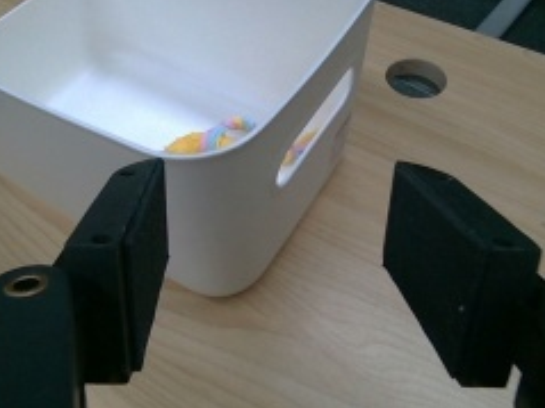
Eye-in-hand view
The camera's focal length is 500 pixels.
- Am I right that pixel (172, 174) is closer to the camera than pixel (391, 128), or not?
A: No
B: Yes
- B
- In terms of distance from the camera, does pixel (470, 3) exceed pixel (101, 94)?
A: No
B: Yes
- B
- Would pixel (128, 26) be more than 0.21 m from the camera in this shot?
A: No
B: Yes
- B
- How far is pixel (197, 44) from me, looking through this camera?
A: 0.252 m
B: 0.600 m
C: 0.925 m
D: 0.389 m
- D
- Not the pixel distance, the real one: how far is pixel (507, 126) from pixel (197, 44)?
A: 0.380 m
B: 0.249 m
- B
